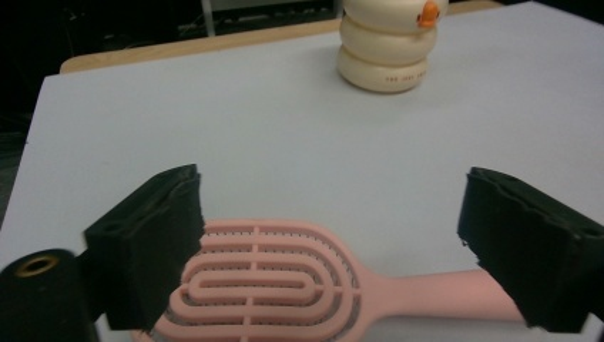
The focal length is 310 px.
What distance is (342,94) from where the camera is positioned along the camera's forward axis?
1.106ft

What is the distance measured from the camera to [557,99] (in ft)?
1.121

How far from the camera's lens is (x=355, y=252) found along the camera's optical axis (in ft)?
0.664

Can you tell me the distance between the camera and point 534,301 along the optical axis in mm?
70

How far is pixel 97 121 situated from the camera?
295 mm

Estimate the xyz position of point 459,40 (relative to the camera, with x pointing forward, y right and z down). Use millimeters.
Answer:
(446, 229, -190)

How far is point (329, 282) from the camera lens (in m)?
0.157

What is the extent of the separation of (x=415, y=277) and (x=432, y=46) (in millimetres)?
248

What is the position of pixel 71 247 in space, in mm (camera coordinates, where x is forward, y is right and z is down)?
(200, -150, 49)

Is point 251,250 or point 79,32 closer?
point 251,250

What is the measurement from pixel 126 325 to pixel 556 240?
9.2 cm

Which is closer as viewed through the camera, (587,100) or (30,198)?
(30,198)

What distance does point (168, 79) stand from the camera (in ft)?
1.160

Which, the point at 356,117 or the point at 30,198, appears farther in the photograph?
the point at 356,117

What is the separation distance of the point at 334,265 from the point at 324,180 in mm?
94

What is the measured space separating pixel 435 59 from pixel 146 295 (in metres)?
0.434

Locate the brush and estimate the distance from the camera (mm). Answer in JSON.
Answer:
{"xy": [264, 278], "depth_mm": 156}

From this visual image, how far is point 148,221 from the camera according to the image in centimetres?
6.6
